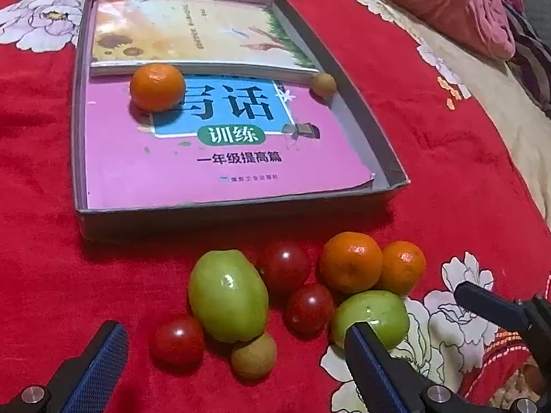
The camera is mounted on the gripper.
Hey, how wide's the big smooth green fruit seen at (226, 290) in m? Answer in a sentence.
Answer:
The breadth of the big smooth green fruit seen at (226, 290) is about 0.041 meters.
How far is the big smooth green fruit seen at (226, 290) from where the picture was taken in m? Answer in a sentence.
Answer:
Looking through the camera, the big smooth green fruit seen at (226, 290) is about 0.165 meters away.
